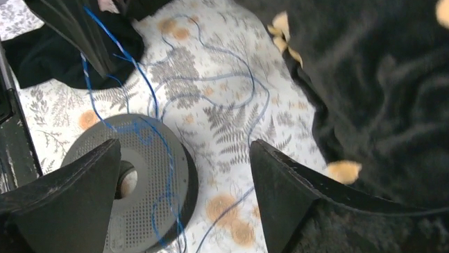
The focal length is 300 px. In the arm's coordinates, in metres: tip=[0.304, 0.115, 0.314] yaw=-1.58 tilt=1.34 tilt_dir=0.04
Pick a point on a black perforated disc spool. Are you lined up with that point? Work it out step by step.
Black perforated disc spool: pixel (131, 236)
Spot straight below the gripper: (240, 219)
Error right in the picture ~ -0.133 m
Error up in the picture ~ -0.024 m
Picture right, in the arm's axes = (cos(yaw), sin(yaw)) = (cos(-1.58), sin(-1.58)) = (-0.009, -1.000)
Picture up, in the arm's axes = (-sin(yaw), cos(yaw)) = (1.000, -0.009)
Move = error right * picture right + error up * picture up = -0.133 * (-0.009, -1.000) + (-0.024) * (1.000, -0.009) = (-0.023, 0.133) m
New position = tip + move = (0.304, 0.115) + (-0.023, 0.133) = (0.281, 0.248) m
Length of the move = sqrt((-0.023)**2 + 0.133**2) = 0.135 m
Lined up (within 0.02 m)? 0.135 >= 0.02, so no
